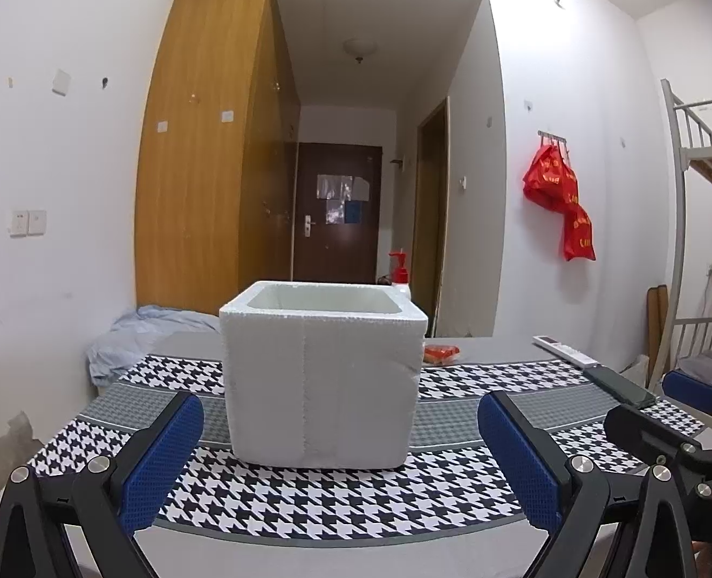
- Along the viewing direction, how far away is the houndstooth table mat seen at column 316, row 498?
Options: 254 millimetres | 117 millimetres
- 254 millimetres
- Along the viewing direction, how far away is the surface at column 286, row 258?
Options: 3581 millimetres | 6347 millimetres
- 3581 millimetres
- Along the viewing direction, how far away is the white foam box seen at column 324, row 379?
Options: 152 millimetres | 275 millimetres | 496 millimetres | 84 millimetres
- 275 millimetres
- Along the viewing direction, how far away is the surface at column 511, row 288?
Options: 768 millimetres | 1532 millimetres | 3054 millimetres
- 1532 millimetres
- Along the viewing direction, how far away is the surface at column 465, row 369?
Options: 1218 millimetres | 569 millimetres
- 569 millimetres
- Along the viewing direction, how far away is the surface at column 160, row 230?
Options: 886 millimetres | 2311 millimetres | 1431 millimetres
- 1431 millimetres
